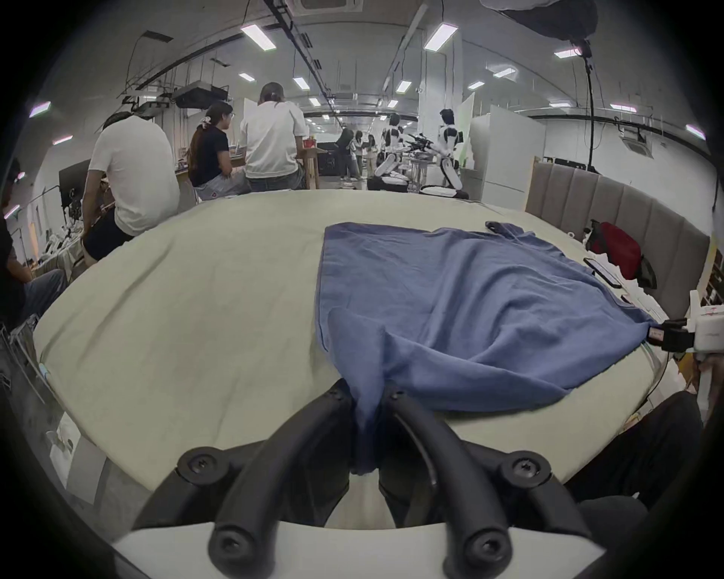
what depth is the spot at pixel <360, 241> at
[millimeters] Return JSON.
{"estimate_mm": 372}
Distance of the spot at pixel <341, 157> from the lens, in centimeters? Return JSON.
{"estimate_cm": 552.5}
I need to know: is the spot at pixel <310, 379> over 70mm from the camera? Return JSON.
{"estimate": true}
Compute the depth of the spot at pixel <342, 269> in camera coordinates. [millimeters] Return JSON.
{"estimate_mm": 293}
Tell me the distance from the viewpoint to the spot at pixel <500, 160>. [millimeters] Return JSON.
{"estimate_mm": 2297}
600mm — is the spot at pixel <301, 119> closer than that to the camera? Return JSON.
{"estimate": false}
